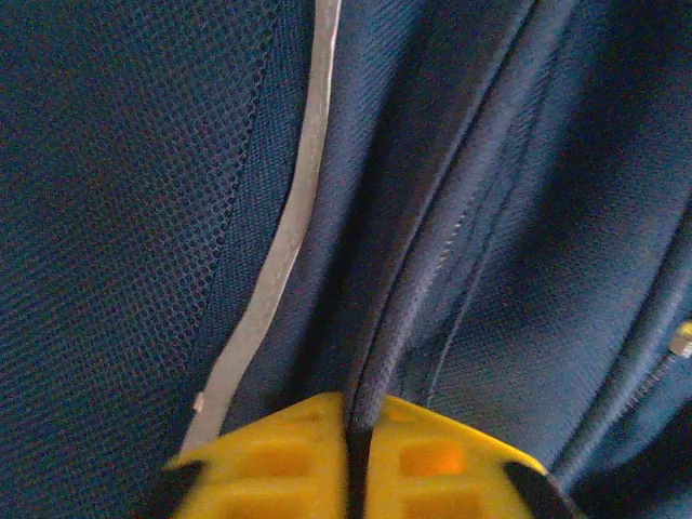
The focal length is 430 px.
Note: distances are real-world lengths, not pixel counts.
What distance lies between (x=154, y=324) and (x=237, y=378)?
22 mm

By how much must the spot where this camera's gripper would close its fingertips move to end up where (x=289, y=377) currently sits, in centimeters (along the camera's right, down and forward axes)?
(-1.4, -0.8, 0.3)

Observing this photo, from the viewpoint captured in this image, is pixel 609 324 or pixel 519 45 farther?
pixel 609 324

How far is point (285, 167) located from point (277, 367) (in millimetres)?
44

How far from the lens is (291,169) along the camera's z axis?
0.09 m

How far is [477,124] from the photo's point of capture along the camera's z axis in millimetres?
71

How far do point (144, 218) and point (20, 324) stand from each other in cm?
4.1

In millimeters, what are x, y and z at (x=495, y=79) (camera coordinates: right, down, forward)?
(25, -30, 71)

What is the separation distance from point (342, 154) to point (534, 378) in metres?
0.06

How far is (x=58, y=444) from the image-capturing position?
10.4 cm

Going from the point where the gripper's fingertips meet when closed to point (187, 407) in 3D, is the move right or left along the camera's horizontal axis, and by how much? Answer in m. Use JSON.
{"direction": "left", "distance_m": 0.037}

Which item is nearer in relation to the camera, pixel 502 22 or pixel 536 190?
pixel 502 22

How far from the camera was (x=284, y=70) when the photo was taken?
0.09m

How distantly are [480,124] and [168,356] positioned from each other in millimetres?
80

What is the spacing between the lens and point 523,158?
0.09 m

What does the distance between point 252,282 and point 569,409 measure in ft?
0.25

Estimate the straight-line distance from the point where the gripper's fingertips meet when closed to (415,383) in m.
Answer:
0.02

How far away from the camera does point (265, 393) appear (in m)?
0.10

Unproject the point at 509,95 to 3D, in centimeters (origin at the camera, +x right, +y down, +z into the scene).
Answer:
(2.8, -2.8, 7.1)

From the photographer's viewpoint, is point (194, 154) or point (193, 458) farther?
point (194, 154)

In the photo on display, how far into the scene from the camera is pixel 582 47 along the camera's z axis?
0.09 m

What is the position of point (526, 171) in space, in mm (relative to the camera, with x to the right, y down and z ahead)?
(40, -20, 94)

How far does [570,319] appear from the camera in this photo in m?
0.09

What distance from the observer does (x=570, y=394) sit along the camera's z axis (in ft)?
0.31
